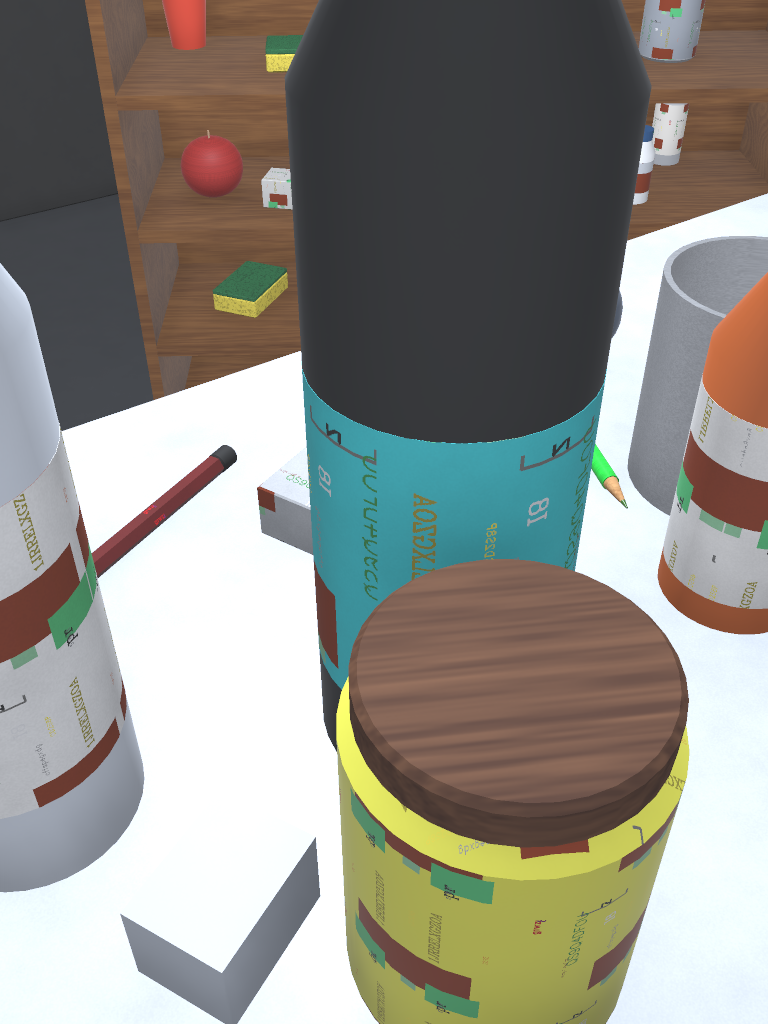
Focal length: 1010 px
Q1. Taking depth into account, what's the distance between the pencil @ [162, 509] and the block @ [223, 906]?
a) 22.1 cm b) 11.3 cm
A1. a

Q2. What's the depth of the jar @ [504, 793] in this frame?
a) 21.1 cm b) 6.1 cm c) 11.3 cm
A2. a

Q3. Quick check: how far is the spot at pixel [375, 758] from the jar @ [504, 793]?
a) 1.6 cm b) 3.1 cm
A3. b

